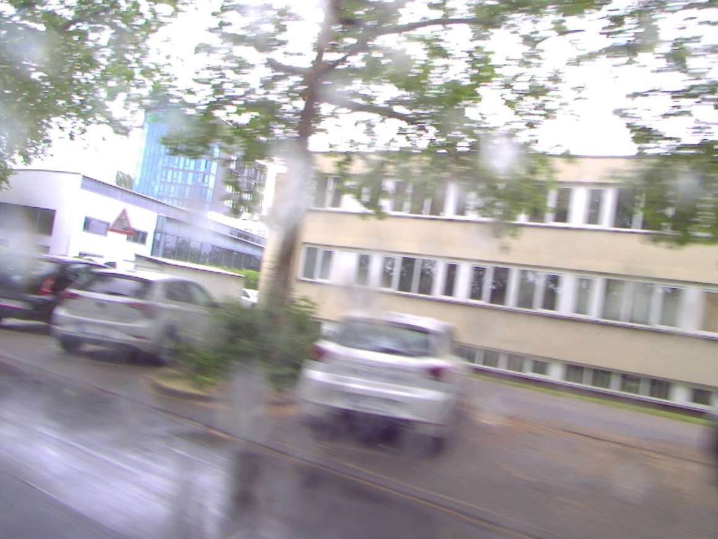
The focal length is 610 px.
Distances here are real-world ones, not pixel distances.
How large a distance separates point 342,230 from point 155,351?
14786 millimetres

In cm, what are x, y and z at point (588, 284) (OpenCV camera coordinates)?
(738, 43, 1892)

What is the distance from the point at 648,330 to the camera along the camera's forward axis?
17350 millimetres

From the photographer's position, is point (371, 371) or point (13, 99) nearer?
point (371, 371)

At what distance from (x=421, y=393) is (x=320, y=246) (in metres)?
18.8

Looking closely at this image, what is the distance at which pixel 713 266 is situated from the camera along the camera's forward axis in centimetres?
1656

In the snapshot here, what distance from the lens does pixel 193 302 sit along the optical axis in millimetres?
11444

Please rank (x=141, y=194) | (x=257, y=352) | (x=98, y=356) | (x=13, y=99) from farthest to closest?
(x=141, y=194) > (x=13, y=99) > (x=98, y=356) > (x=257, y=352)

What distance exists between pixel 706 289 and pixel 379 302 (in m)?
11.2

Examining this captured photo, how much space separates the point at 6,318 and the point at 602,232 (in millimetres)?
15585

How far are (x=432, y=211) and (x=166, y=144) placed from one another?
13.0 m

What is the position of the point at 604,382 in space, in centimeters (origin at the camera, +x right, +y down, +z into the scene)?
(762, 335, 1811)

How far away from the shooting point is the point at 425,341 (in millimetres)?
6714

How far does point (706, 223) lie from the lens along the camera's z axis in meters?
9.77

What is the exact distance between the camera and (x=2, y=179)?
53956mm

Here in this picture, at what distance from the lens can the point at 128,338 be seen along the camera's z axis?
9.96m

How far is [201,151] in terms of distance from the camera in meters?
15.8

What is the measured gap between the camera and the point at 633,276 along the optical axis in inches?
704

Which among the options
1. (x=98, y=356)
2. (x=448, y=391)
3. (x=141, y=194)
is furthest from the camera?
(x=141, y=194)

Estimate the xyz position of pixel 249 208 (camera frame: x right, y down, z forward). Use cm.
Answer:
(-254, -139, 1515)

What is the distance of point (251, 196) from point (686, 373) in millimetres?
12917

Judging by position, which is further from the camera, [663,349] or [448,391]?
[663,349]

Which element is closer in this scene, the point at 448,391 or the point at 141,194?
the point at 448,391
